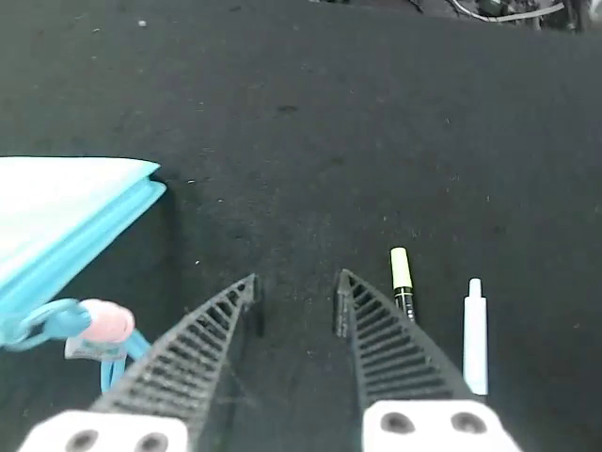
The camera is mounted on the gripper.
The white pen at [475, 334] sits 9 inches from the camera.
Of the surface at [187, 219] and the surface at [298, 16], the camera is farther from the surface at [298, 16].
When the surface at [294, 236] and the surface at [294, 112] are compared by camera distance, the farther is the surface at [294, 112].
The camera is separated from the surface at [536, 232] by 10 inches.
The yellow-capped pen at [403, 278] lies at a distance from the surface at [536, 232] of about 4 inches.
